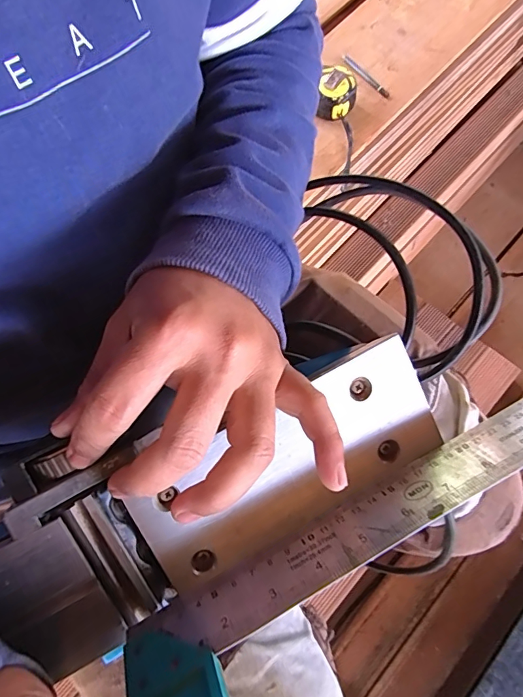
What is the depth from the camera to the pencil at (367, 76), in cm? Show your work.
Opposite edges: (342, 57), (389, 97)
Real size parallel to the image plane ≈ 9.7 cm
Apparent size = sqrt((389 - 342)^2 + (97 - 57)^2) = 62 px
Focal length ≈ 430 px
Distance = focal length * real size / apparent size = 430 * 9.7 / 62 = 67.3 cm
